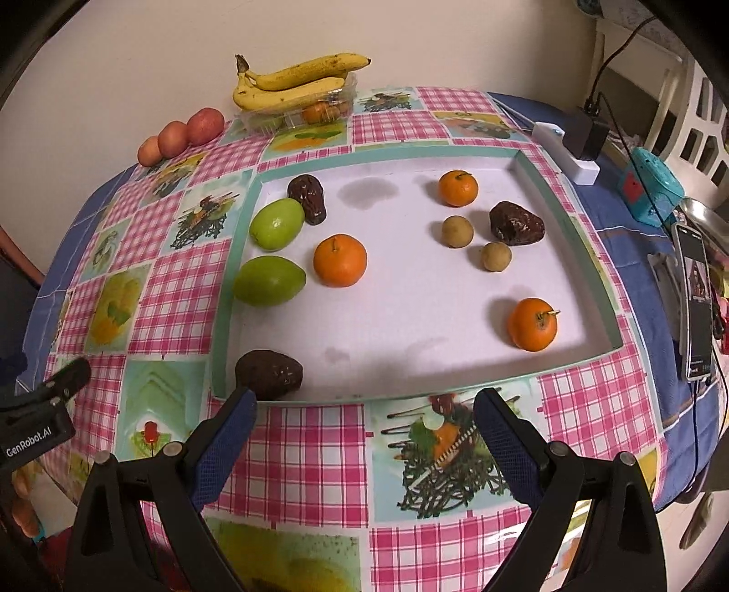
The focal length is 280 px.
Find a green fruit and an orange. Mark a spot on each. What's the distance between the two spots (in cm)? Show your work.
Green fruit: pixel (269, 280), depth ≈ 18.9 cm
Orange: pixel (340, 257), depth ≈ 18.8 cm
Offset across the image ≈ 5.3 cm
Depth offset = 18.9 - 18.8 = 0.1 cm
Straight-line distance = sqrt(offset across the image^2 + depth offset^2) = sqrt(5.3^2 + 0.1^2) = 5.3 cm
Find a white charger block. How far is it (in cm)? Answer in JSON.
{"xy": [581, 171], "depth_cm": 23.6}
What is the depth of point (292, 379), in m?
0.168
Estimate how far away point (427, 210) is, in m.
0.238
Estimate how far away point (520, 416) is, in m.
0.156
